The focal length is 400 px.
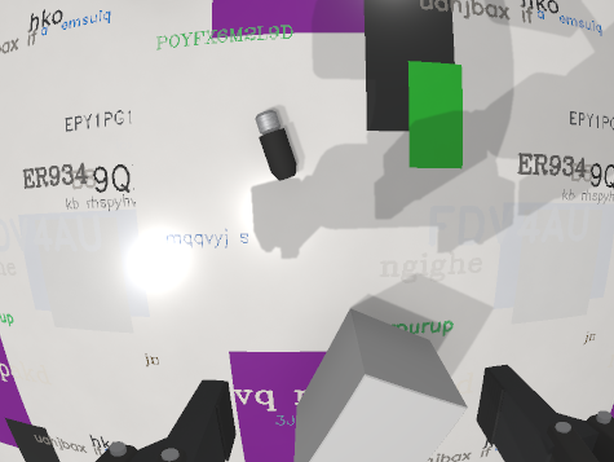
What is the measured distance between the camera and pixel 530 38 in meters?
0.24

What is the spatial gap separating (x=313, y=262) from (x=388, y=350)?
0.08m

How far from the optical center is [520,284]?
0.920 feet

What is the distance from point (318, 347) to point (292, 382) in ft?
0.12

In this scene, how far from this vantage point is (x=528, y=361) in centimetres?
29.6

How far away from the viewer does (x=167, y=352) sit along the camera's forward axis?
0.30m

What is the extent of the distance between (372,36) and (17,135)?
28.4 cm

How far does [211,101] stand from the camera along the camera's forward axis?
0.836 feet

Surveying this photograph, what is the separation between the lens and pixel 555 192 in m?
0.27

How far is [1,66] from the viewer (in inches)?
9.70

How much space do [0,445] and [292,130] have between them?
49.1 centimetres

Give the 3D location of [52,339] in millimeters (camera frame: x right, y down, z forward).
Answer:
(-226, 96, 297)

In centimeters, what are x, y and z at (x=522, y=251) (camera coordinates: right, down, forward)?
(16.5, 1.6, 27.5)

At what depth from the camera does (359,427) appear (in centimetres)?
20.6
